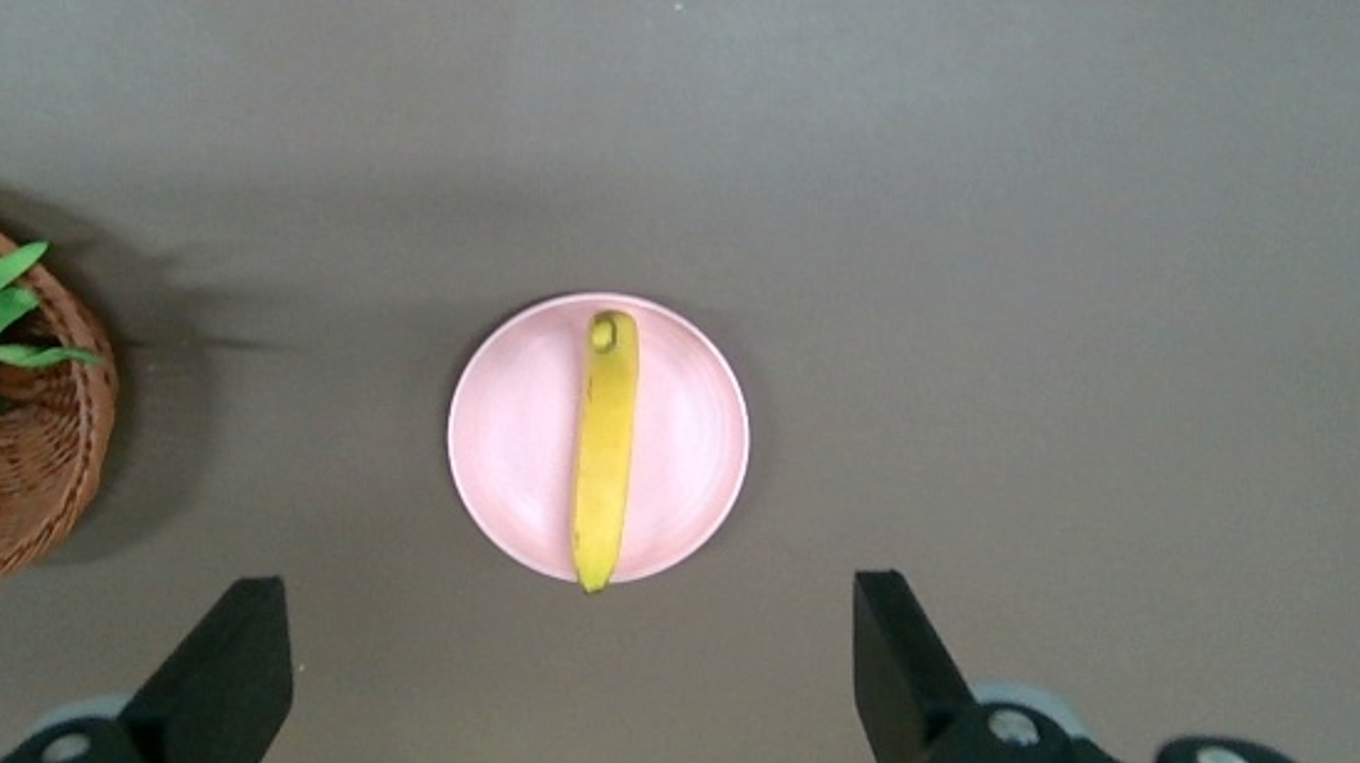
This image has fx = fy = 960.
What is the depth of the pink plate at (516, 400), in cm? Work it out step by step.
Actual span ≈ 19.5 cm
Opposite edges: (449, 438), (746, 438)
Span in pixels = 746 - 449 = 297 px
Depth = focal length × actual span / span in pixels = 960 × 19.5 / 297 = 63.0 cm
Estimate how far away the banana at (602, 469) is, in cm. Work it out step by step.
Actual span ≈ 18.8 cm
Opposite edges: (592, 591), (616, 312)
Span in pixels = √((616 - 592)² + (591 - 312)²) = 280 px
Depth = focal length × actual span / span in pixels = 960 × 18.8 / 280 = 64.5 cm
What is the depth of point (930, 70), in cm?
61.8
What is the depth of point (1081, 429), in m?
0.650
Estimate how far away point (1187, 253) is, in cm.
63.3
